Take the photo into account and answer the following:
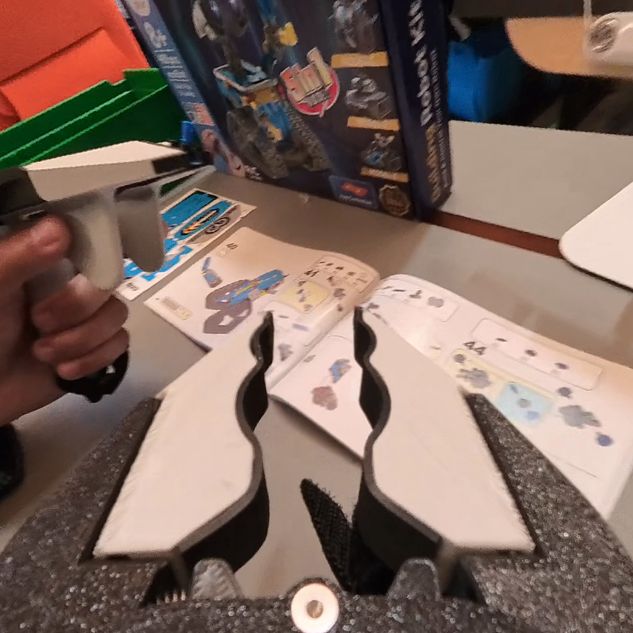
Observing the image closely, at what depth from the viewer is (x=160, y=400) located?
0.298ft

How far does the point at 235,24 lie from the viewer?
339 mm

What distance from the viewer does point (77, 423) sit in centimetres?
29.2

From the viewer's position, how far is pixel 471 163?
406 mm

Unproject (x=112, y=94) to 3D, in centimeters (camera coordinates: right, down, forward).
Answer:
(-31.0, -33.1, 64.6)

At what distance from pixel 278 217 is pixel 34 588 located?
400 mm

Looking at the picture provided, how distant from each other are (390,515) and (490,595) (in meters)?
0.018

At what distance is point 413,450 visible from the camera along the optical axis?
0.251 feet

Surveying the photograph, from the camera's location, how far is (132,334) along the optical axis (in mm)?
352

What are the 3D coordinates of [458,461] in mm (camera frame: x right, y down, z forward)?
(28, 28, 74)

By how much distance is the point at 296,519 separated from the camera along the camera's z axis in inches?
7.86

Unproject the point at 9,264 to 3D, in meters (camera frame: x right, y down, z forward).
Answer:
(-0.142, -0.022, 0.189)

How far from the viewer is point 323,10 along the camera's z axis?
27.6 centimetres

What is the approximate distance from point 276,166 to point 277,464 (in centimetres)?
33.2

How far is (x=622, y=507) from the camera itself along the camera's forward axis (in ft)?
0.549

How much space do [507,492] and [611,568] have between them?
0.056 feet

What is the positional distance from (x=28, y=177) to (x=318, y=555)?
212 millimetres
